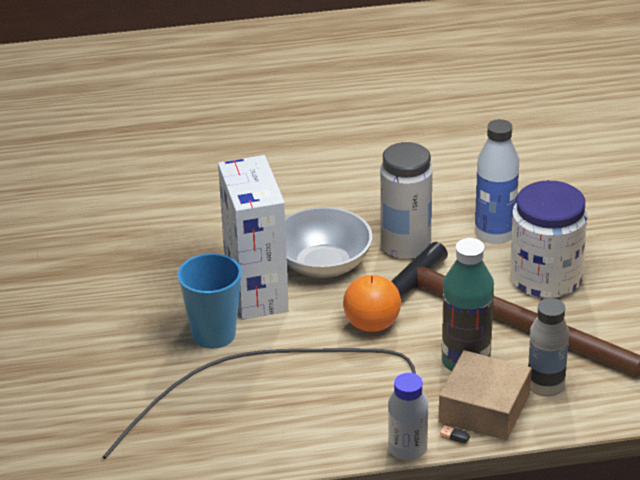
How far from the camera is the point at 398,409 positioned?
1.912 meters

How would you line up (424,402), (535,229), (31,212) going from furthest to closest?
(31,212) > (535,229) > (424,402)

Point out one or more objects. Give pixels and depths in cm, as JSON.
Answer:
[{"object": "USB stick", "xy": [455, 434], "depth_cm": 196.5}, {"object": "box", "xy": [255, 234], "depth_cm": 207.2}]

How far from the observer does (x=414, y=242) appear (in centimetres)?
220.7

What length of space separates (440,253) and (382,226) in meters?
0.078

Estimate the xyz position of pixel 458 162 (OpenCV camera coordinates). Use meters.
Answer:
(0.182, -0.102, 2.393)

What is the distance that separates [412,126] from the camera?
246.3 cm

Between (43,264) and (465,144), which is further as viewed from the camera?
(465,144)

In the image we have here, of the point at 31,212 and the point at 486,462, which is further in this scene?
the point at 31,212

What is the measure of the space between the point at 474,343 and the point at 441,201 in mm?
338

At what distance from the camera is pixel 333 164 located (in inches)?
94.29

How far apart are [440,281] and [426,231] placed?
83 mm

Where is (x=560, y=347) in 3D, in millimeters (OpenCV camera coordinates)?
(263, 117, 1984)

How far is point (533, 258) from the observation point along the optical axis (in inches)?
83.68

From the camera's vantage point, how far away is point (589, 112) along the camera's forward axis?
248.1 centimetres

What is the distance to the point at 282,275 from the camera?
2117mm

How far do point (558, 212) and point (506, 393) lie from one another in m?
0.248

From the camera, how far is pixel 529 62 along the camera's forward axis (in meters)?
2.588
